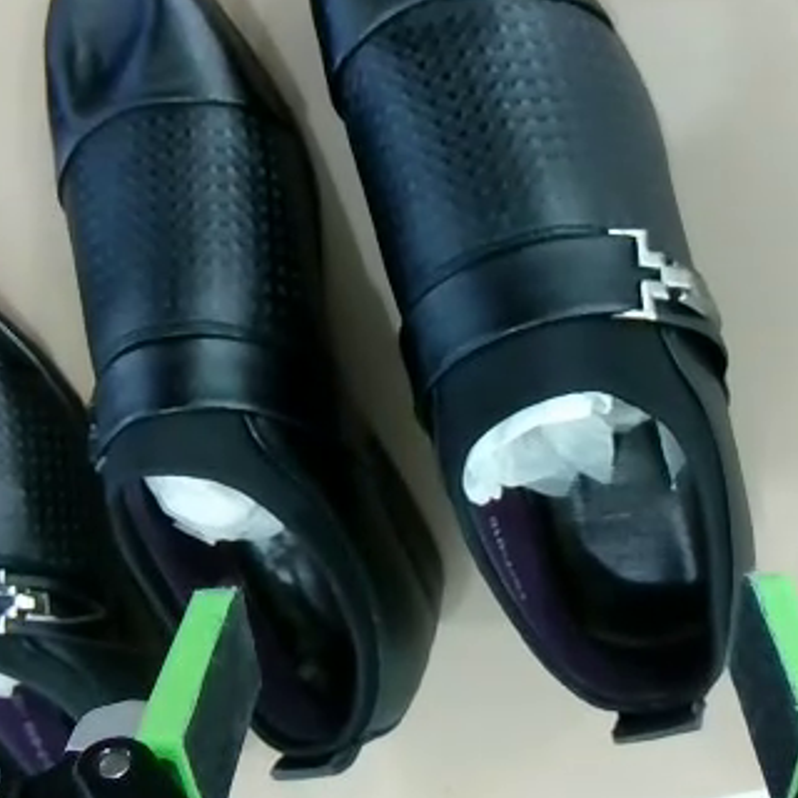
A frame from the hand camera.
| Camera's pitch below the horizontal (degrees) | 66 |
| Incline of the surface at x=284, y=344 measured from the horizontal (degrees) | 75 |
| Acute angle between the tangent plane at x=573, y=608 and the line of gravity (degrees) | 49 |
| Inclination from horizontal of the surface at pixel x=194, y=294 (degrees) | 39 |
